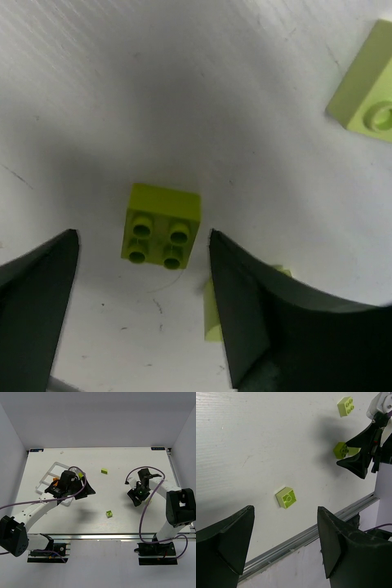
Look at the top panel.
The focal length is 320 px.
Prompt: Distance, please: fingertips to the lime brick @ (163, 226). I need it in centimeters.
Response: approx. 1.6 cm

